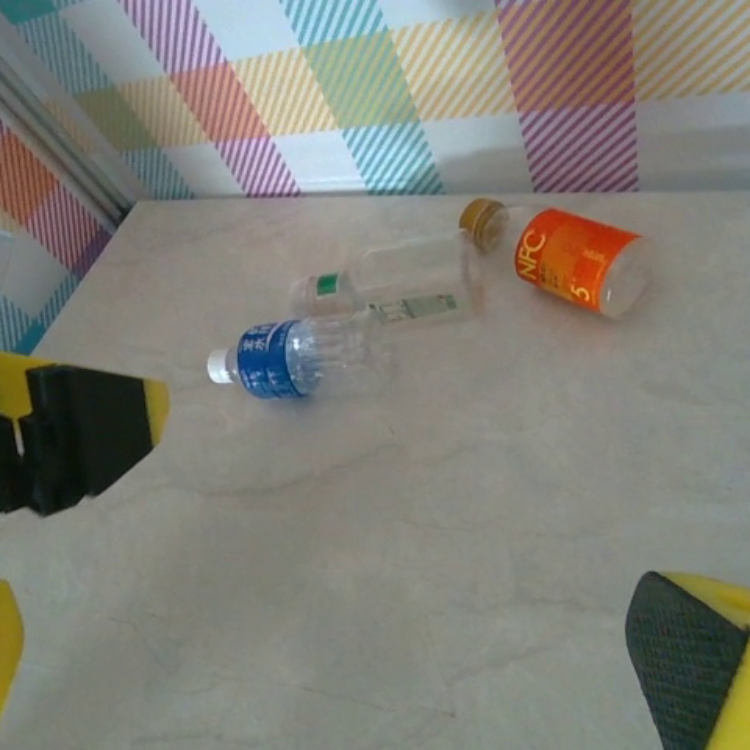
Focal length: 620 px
How much more forward travel do the fingers need to be level with the rice-labelled bottle at [330, 355]? I need it in inches. Use a full sentence. Answer: The approach-axis offset between the TCP and the rice-labelled bottle at [330, 355] is 15.0 inches.
Am I, at my fingertips, closer than 30 inches to the orange label at [566, 250]? True or false? Answer: True.
Quick one: lateral offset from the jaws to the rice-labelled bottle at [330, 355]? I need it in inches. Use a full sentence. Answer: The lateral move that lines the hand up with the rice-labelled bottle at [330, 355] is 0.4 inches right.
